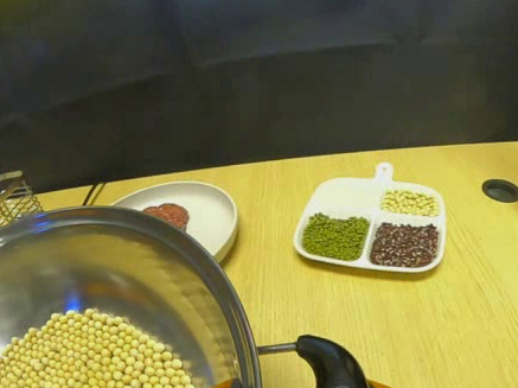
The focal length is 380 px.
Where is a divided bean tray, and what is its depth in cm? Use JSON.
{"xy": [373, 222], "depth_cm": 41.7}
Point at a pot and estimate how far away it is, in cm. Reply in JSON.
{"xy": [59, 275], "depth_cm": 22.6}
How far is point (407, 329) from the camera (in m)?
0.312
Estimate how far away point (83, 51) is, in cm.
47.3
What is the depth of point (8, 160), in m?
0.579
